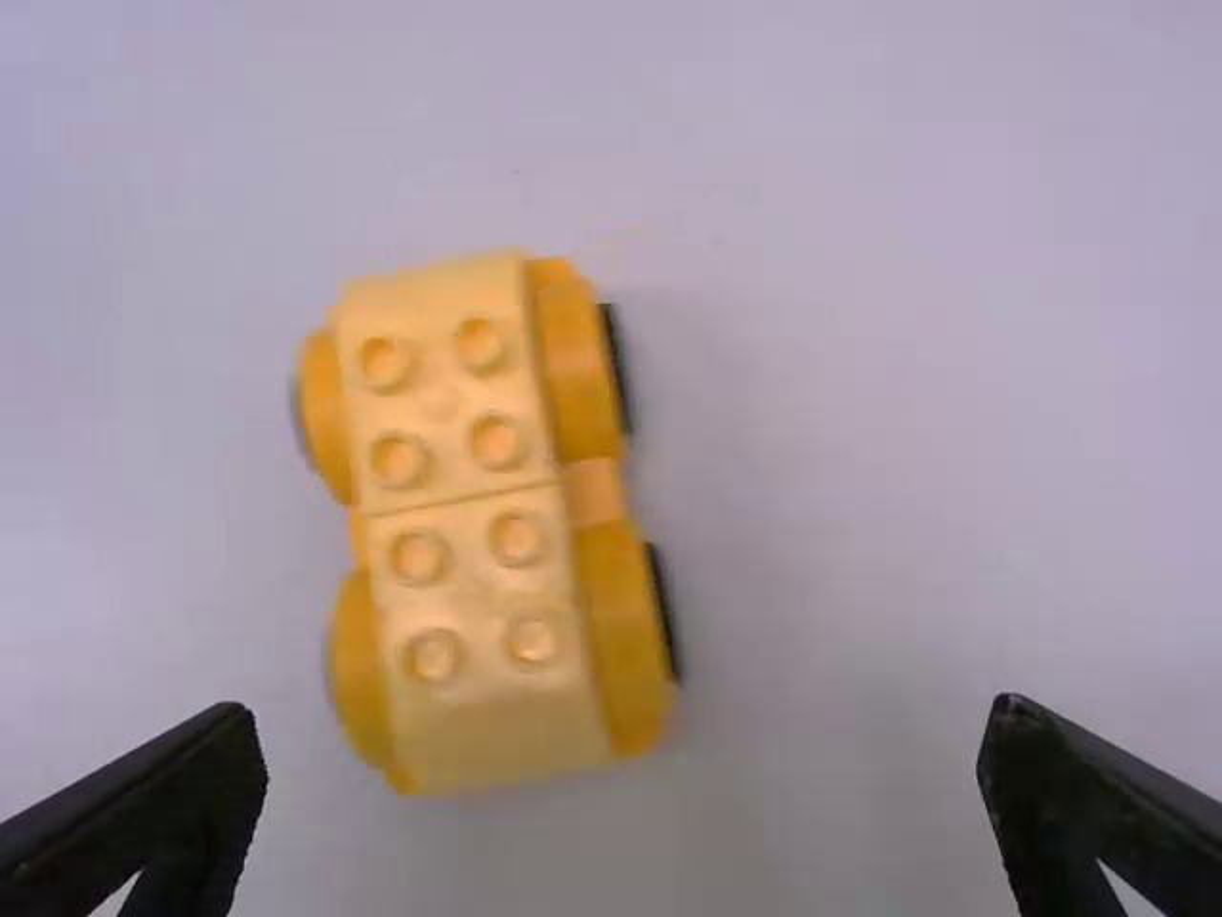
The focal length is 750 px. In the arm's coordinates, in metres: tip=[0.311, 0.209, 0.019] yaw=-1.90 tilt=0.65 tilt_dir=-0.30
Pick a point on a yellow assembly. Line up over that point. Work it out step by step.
Yellow assembly: at (499, 648)
Where the gripper would land: (622, 715)
Error right in the picture ≈ -0.019 m
Error up in the picture ≈ 0.012 m
Picture right, in the arm's axes = (cos(yaw), sin(yaw)) = (cos(-1.90), sin(-1.90)) = (-0.323, -0.946)
Picture up, in the arm's axes = (-sin(yaw), cos(yaw)) = (0.946, -0.323)
Move = error right * picture right + error up * picture up = -0.019 * (-0.323, -0.946) + 0.012 * (0.946, -0.323) = (0.017, 0.014) m
Goal = tip + move = (0.311, 0.209) + (0.017, 0.014) = (0.328, 0.223) m
Distance to move = sqrt(0.017^2 + 0.014^2) = 0.022 m
Already lined up (within 0.02 m)? 0.022 >= 0.02, so no
